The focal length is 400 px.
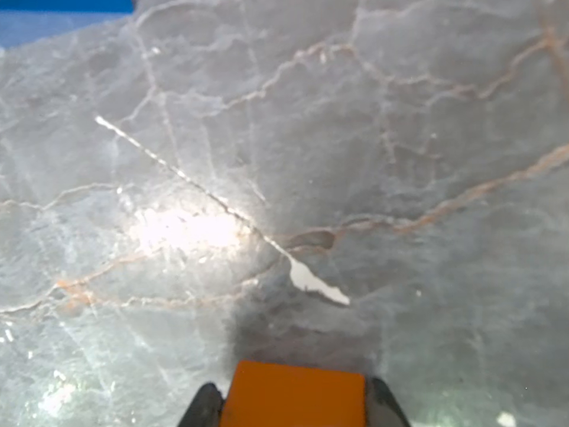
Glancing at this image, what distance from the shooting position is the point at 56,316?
0.112m

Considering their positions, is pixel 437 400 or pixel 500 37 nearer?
pixel 500 37

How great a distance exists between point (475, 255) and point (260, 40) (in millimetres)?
60

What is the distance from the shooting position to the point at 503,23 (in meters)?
0.065

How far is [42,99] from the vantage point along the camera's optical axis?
0.286 feet

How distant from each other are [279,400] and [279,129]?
0.181 ft

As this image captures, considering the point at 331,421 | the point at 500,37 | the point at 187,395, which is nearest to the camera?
the point at 500,37

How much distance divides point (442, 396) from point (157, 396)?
7.6cm

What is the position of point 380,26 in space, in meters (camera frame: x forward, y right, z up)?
(0.069, 0.017, 0.032)

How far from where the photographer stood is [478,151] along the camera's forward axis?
0.243 feet

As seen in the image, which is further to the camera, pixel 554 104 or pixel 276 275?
pixel 276 275

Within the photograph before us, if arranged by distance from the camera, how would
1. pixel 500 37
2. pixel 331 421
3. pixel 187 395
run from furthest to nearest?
pixel 187 395, pixel 331 421, pixel 500 37

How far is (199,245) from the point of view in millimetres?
94

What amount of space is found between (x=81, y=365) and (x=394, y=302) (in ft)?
0.292

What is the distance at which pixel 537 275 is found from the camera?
8.2cm

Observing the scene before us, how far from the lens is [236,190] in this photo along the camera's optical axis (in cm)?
8.7

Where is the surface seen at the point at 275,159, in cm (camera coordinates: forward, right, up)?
(8.2, -0.2, 1.1)

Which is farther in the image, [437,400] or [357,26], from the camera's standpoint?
[437,400]

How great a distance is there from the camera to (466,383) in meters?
0.096

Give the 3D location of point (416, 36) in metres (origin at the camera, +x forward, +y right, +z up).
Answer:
(0.068, 0.024, 0.030)

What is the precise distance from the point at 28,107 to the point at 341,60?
0.070 meters

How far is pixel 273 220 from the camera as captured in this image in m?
0.088

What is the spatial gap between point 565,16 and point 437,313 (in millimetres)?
59
